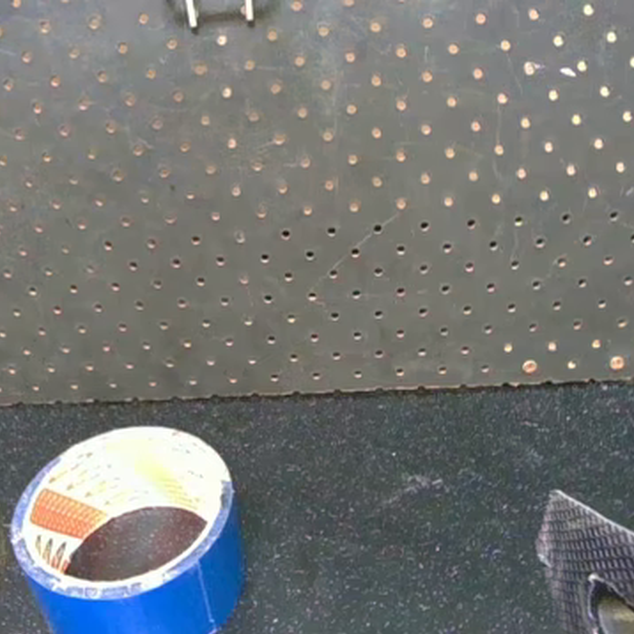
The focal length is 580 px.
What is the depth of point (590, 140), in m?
0.297
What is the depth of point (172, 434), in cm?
28.5
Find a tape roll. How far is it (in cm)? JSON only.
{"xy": [124, 519], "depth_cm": 30.7}
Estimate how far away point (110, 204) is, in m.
0.333
